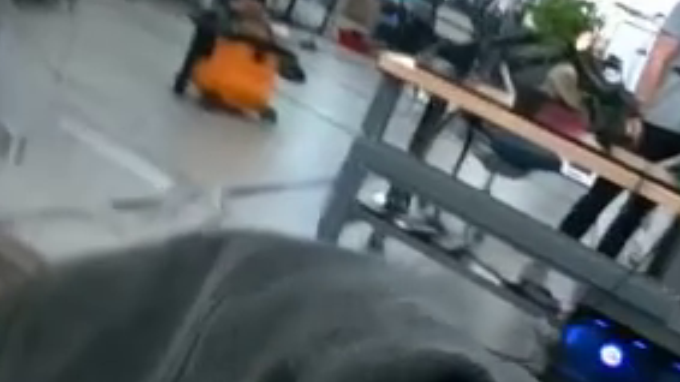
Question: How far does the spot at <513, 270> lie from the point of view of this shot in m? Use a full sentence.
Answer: In camera coordinates, the spot at <513, 270> has a depth of 2.8 m.

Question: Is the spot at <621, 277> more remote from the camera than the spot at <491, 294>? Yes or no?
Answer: No

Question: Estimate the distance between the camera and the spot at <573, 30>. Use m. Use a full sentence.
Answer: The image puts the spot at <573, 30> at a depth of 2.5 m.

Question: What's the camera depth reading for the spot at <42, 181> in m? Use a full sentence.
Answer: From the viewpoint of this photo, the spot at <42, 181> is 2.5 m away.

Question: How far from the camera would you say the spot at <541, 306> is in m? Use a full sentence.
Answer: The distance between the lens and the spot at <541, 306> is 2.7 m.

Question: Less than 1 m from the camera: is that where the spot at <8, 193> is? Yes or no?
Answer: No

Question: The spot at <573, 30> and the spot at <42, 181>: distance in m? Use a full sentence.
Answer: The real-world distance between the spot at <573, 30> and the spot at <42, 181> is approximately 1.8 m.

